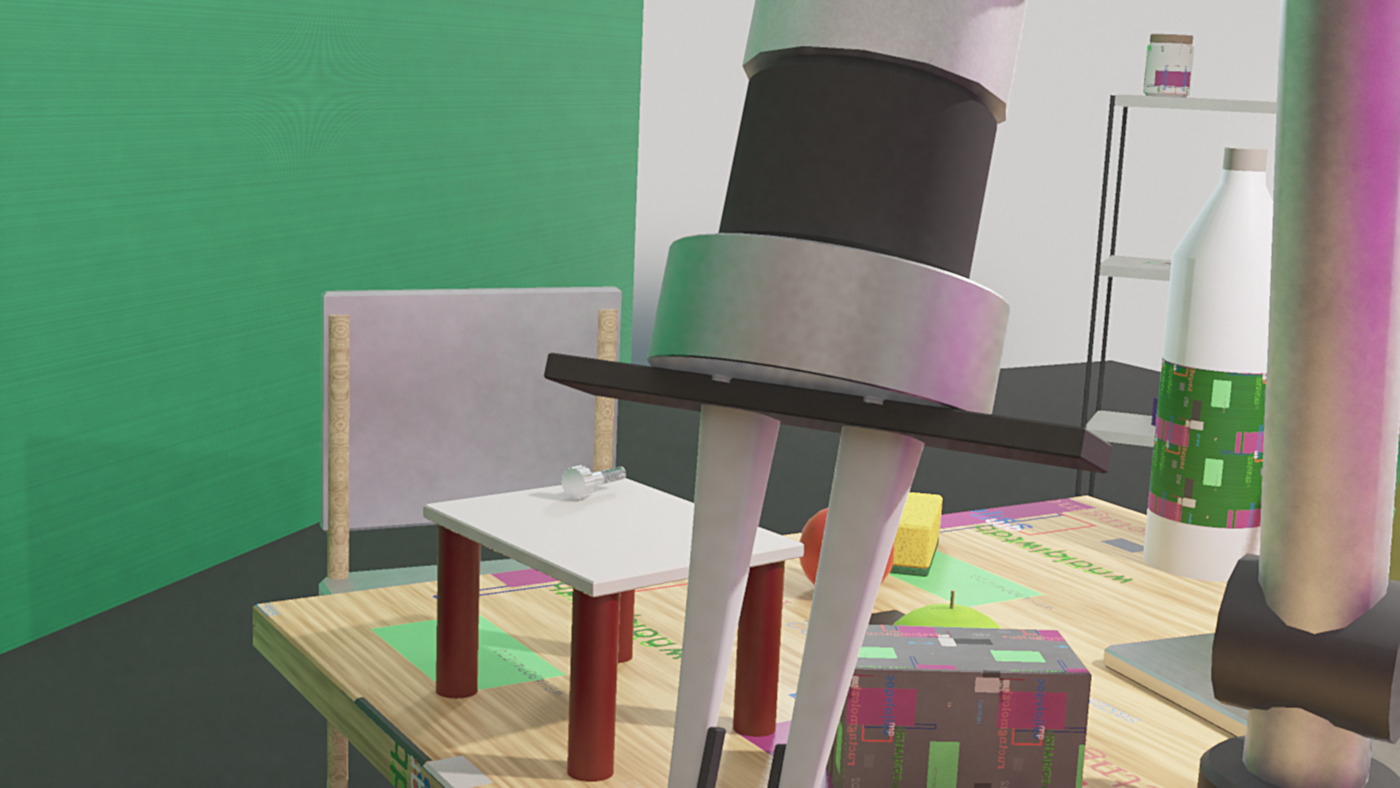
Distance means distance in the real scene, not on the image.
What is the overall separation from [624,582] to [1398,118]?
406 mm

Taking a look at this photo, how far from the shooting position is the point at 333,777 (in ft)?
7.80

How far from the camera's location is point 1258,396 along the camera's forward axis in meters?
1.23

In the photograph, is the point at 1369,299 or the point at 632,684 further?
the point at 632,684

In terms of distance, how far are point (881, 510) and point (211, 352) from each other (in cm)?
362.8

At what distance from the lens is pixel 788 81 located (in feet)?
1.12

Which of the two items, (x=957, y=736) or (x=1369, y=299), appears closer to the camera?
(x=1369, y=299)

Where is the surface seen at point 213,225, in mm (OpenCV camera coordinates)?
(-1063, -368, 3747)

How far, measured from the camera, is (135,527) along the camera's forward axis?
11.845ft

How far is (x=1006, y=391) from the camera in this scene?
21.089 feet

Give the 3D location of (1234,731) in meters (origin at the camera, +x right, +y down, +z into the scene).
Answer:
(0.297, 0.187, 0.952)

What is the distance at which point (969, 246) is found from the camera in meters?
0.35

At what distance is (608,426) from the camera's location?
8.011ft

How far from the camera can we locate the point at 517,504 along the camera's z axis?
3.161 feet

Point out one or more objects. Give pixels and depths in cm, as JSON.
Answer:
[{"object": "bottle", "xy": [1214, 382], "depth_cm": 122.4}, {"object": "bolt", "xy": [586, 481], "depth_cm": 97.0}]

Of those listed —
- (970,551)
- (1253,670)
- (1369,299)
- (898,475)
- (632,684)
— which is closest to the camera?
(898,475)

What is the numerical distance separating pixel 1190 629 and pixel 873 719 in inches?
15.62

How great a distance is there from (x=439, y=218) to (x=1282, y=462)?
4.07 meters
